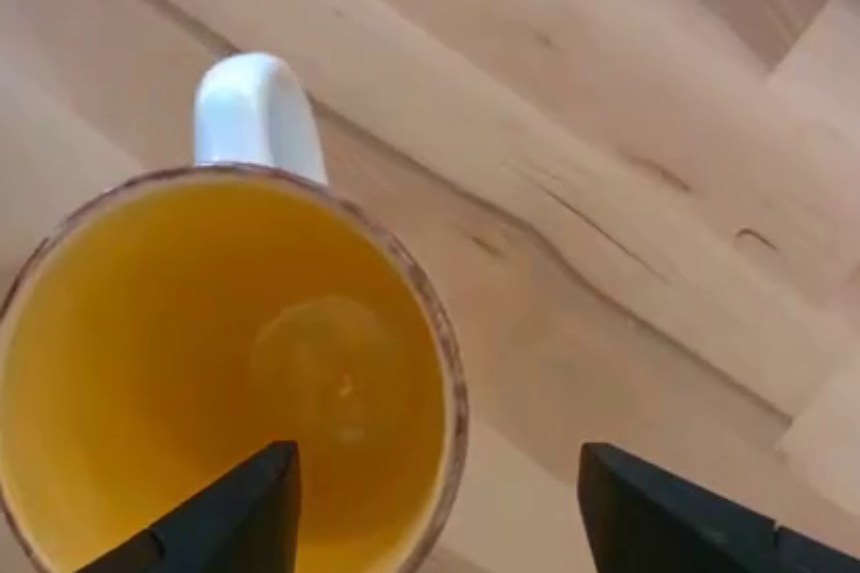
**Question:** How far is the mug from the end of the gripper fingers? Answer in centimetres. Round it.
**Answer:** around 7 cm

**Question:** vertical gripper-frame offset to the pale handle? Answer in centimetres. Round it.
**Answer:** up by 5 cm

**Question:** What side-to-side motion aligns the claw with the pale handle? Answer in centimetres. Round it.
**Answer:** left by 4 cm

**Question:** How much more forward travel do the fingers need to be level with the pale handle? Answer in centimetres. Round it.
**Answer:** around 4 cm

